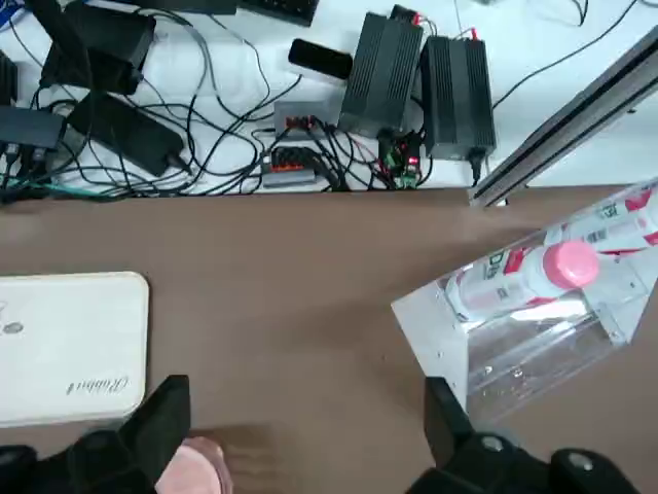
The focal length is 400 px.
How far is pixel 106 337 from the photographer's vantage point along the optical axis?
2.045ft

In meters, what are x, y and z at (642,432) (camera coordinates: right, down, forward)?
(0.536, 0.310, 0.682)

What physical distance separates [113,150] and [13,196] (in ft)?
0.574

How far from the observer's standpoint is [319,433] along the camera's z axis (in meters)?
0.627

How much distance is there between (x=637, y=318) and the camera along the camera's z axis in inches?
25.90

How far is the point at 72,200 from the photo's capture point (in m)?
0.680

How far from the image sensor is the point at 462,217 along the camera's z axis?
0.753 meters

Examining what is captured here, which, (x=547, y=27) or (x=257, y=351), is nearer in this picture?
(x=257, y=351)

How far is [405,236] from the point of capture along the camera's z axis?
73.0 cm

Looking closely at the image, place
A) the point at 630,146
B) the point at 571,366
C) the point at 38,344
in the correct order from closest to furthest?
the point at 38,344, the point at 571,366, the point at 630,146

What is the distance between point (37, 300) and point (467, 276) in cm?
64.6

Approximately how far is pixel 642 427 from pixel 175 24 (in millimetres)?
1153

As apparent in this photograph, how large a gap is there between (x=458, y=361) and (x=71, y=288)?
601 millimetres

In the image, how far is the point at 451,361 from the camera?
53.8 centimetres

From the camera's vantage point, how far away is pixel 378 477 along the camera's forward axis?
0.619 metres

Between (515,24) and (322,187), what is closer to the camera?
(322,187)

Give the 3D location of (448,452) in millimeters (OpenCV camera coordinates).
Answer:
(32, 54, 107)
